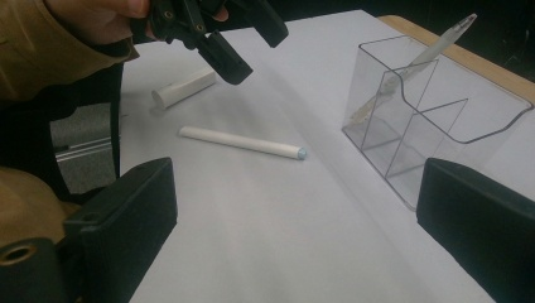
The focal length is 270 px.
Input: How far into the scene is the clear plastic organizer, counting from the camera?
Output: Approx. 0.225m
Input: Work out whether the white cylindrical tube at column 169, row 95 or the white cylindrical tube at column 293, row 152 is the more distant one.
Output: The white cylindrical tube at column 169, row 95
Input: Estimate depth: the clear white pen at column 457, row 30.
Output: Approx. 0.223m
